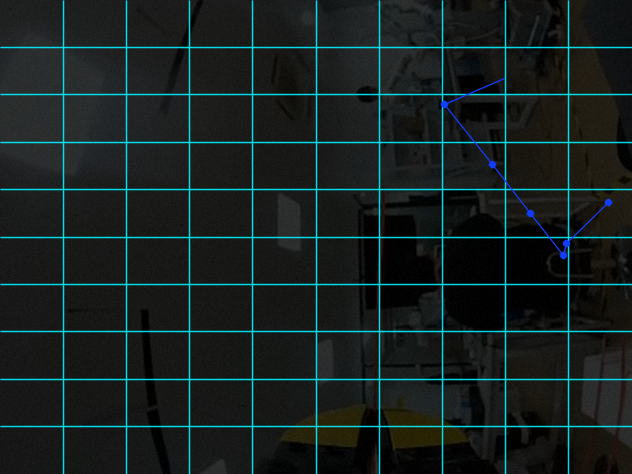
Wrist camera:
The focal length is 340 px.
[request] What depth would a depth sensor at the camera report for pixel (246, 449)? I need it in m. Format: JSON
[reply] {"estimate_m": 2.56}
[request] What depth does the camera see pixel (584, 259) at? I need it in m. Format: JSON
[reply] {"estimate_m": 1.07}
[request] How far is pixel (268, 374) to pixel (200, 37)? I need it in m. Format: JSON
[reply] {"estimate_m": 3.13}
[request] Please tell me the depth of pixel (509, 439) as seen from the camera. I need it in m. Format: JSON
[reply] {"estimate_m": 2.36}
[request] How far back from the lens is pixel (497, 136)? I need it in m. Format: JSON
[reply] {"estimate_m": 3.97}
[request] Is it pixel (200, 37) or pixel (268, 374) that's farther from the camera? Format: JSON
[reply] {"estimate": "pixel (268, 374)"}
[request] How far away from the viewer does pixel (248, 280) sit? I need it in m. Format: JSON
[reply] {"estimate_m": 3.00}
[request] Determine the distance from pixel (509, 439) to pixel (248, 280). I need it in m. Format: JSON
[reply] {"estimate_m": 2.91}
